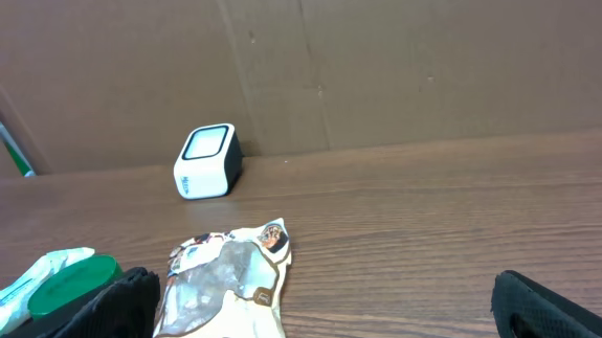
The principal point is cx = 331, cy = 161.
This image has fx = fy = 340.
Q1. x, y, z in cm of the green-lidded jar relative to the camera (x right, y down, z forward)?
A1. [-20.5, 9.6, 29.3]

